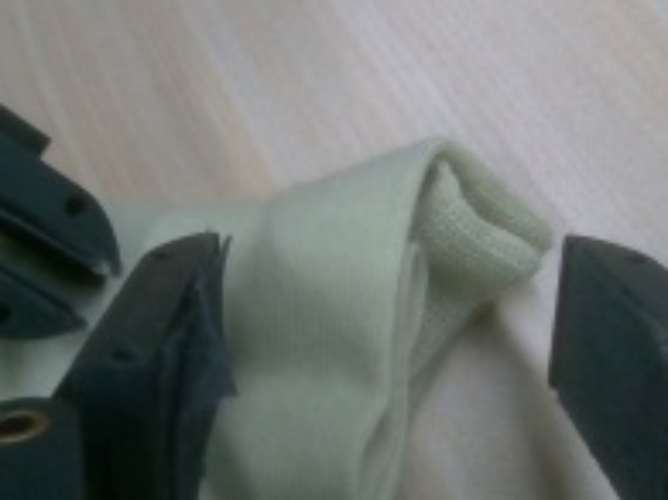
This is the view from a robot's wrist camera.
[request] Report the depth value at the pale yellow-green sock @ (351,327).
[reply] 92mm
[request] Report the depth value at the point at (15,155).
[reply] 107mm
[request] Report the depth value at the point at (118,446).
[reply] 65mm
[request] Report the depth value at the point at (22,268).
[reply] 115mm
